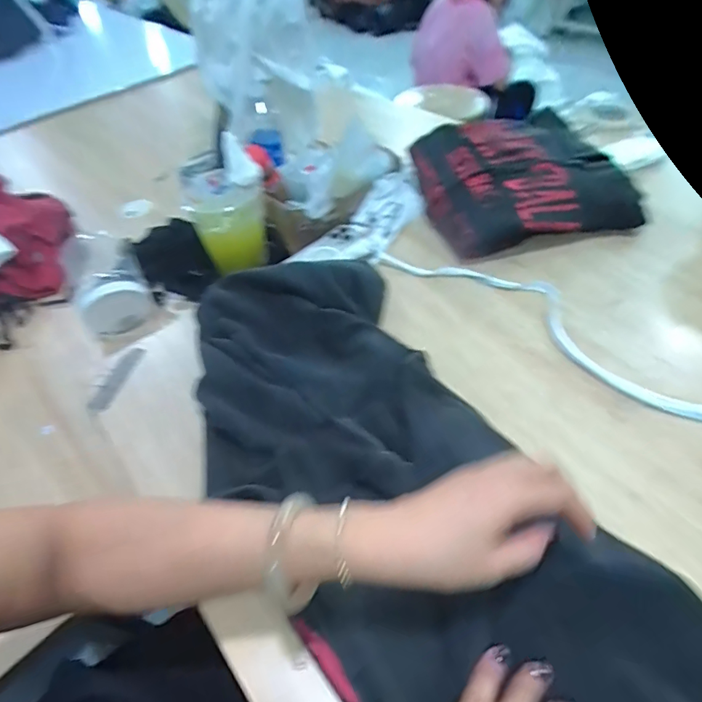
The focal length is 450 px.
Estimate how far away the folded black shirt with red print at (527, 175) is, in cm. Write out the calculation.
Opposite edges: (426, 215), (630, 177)
True span ≈ 32.9 cm
Span in the image = √((630 − 426)² + (215 − 177)²) = 208 px
Depth = focal length × true span / span in the image = 450 × 32.9 / 208 = 71.2 cm
